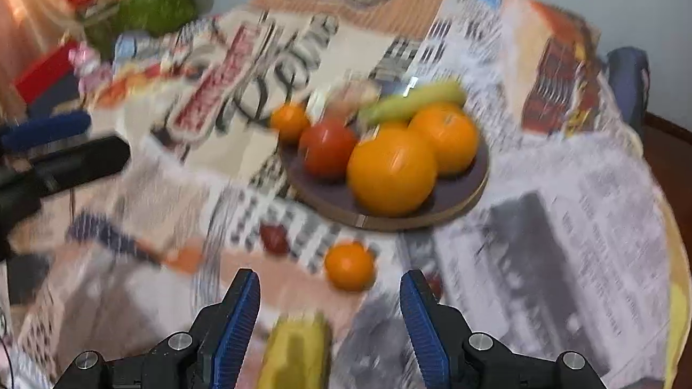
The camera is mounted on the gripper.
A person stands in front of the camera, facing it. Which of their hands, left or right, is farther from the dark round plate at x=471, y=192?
right

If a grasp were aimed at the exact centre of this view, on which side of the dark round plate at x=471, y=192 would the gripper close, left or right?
left

